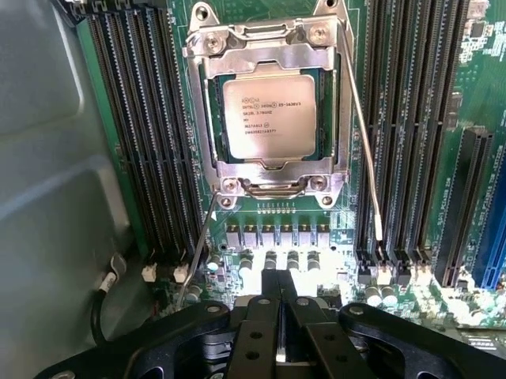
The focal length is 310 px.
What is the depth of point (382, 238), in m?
0.17
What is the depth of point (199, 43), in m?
0.14
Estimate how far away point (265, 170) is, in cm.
16.0
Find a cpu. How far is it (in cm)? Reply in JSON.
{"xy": [269, 110], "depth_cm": 14.6}
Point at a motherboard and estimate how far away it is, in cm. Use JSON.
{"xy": [474, 88], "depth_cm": 13.8}
